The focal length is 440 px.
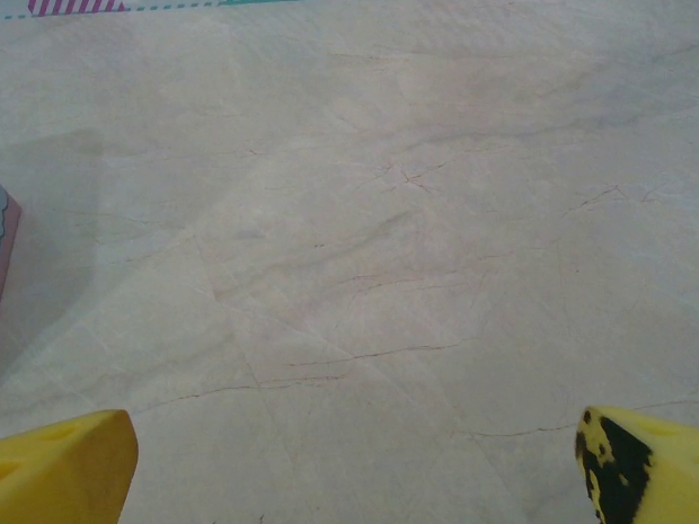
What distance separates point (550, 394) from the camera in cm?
15.4

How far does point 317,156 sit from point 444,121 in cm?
7.6

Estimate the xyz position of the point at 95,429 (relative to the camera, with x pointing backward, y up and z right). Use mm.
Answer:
(-81, -31, -47)

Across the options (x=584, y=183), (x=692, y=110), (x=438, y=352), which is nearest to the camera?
(x=438, y=352)

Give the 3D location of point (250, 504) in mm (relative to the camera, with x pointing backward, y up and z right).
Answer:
(-139, -77, -31)

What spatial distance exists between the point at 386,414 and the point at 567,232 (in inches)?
4.58

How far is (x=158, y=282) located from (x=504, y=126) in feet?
0.65

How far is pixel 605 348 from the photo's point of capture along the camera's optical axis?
163mm

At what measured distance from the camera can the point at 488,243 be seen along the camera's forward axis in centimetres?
19.7

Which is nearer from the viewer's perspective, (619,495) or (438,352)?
(619,495)

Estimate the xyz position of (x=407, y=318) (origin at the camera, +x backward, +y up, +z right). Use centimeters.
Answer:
(-17.6, -2.2, 2.3)

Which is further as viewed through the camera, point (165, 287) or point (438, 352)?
point (165, 287)

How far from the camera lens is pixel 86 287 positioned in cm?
19.5

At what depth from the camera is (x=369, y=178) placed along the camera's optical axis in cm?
22.7

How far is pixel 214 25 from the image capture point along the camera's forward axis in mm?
346

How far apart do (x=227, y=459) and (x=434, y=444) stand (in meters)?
0.07

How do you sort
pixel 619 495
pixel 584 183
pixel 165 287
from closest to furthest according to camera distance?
pixel 619 495
pixel 165 287
pixel 584 183

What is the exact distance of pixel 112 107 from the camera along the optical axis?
0.929ft

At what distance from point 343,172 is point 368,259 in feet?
0.19

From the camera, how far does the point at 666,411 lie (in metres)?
0.15

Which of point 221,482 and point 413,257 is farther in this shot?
point 413,257

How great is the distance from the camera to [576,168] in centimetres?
22.3

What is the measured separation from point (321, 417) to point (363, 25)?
29.2 centimetres
